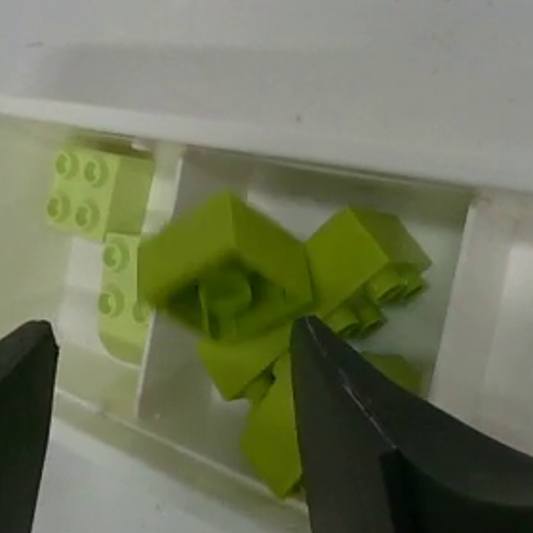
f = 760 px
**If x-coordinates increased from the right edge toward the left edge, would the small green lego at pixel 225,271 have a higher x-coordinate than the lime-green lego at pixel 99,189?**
No

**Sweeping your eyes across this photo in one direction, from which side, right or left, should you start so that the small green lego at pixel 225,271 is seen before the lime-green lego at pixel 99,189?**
Right

